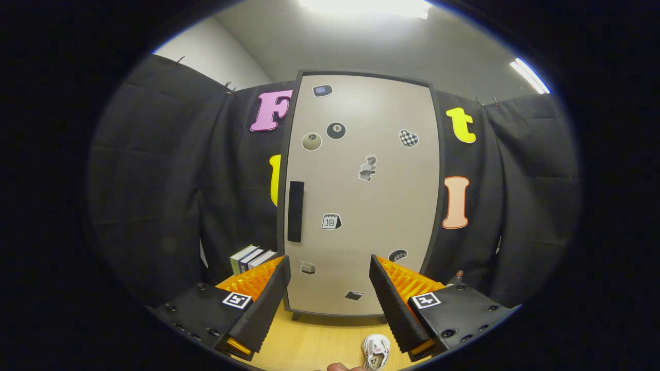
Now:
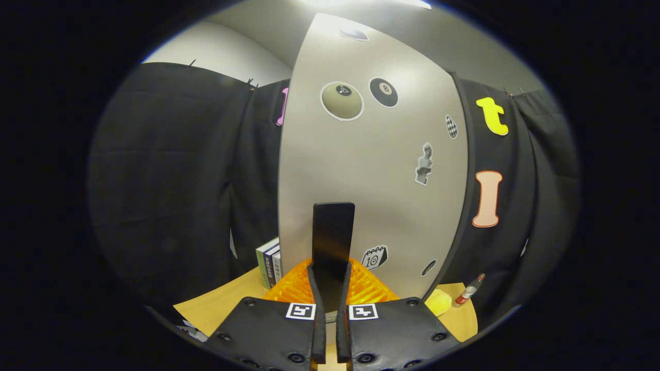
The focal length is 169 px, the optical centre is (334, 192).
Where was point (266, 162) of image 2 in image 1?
[240, 168]
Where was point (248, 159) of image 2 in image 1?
[224, 165]
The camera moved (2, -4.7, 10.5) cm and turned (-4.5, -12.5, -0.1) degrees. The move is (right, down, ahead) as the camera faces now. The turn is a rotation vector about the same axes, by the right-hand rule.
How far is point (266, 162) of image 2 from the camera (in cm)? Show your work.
Same point in image 1: (240, 168)
Lens distortion: too large to triangulate
Depth ≈ 80.2 cm
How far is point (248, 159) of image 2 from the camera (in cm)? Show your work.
Same point in image 1: (224, 165)
Lens distortion: too large to triangulate
Depth ≈ 82.0 cm
